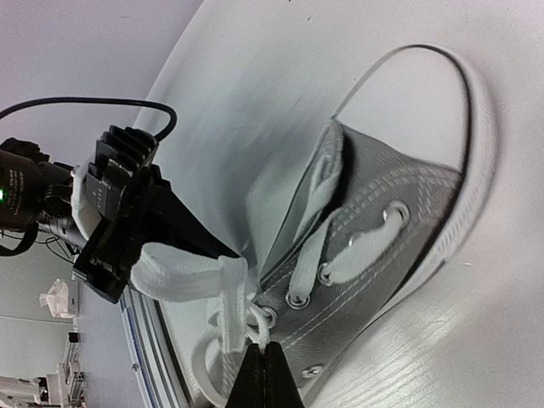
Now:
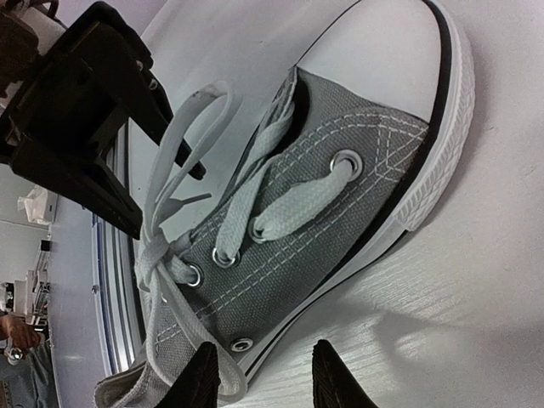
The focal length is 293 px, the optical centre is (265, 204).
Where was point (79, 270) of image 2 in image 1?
[114, 354]
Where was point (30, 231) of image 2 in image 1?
[54, 327]
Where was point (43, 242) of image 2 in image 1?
[71, 334]
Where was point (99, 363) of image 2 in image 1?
out of view
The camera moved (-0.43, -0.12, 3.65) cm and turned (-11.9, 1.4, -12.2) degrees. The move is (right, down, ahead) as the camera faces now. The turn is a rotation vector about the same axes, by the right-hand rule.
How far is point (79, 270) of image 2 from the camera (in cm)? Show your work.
In image 1: (114, 354)
Lens distortion: too large to triangulate
Estimated depth: about 37.9 cm
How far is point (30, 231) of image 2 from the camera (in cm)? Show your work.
In image 1: (54, 327)
Lens distortion: too large to triangulate
Estimated depth: about 137.8 cm
